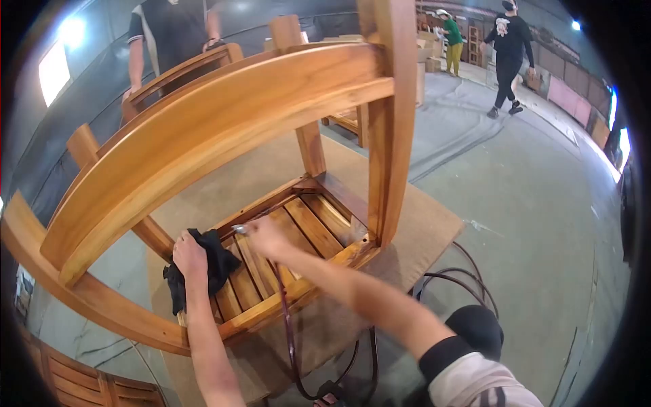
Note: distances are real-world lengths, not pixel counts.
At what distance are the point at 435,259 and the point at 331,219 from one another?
261 millimetres

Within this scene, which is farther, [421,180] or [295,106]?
[421,180]

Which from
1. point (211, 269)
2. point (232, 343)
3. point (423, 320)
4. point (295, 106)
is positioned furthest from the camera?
point (211, 269)

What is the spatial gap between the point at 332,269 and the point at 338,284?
25 mm

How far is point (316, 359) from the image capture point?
0.308 metres

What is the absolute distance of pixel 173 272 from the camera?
1.271 feet

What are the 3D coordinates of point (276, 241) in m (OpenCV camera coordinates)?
(-0.076, 0.047, 0.366)

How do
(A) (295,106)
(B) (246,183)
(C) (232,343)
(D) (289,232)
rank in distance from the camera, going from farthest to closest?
(B) (246,183)
(D) (289,232)
(C) (232,343)
(A) (295,106)

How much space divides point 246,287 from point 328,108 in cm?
39.2

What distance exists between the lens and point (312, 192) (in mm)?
553

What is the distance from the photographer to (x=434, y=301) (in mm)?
631

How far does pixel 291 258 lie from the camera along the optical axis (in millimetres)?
339

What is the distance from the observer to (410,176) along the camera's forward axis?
1041mm

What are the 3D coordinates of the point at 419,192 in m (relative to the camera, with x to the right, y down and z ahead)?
(0.275, -0.061, 0.527)

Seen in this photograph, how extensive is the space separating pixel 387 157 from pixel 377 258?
23.6 centimetres

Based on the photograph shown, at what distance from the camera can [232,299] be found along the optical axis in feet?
1.301

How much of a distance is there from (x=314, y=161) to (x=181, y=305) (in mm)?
470

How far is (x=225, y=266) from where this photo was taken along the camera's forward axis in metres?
0.420

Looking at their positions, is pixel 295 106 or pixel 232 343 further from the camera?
pixel 232 343

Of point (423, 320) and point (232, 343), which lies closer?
point (423, 320)

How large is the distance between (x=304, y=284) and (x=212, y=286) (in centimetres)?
21.8

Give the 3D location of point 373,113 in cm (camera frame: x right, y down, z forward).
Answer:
(6.7, -12.6, 23.3)

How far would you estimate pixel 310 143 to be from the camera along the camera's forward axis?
48.3 centimetres
